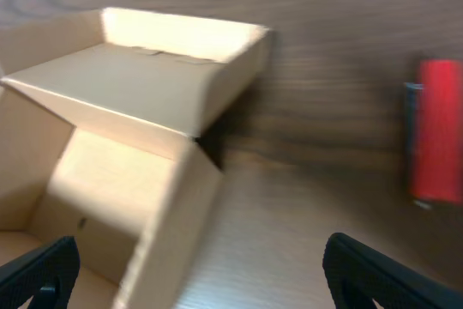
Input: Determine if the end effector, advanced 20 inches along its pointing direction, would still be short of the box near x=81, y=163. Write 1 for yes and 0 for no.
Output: 0
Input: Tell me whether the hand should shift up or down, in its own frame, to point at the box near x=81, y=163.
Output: Go down.
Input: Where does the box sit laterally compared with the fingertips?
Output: Probably 5.0 inches left.
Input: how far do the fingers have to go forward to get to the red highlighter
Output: Still 4.0 inches.
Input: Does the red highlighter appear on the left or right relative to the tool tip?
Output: right
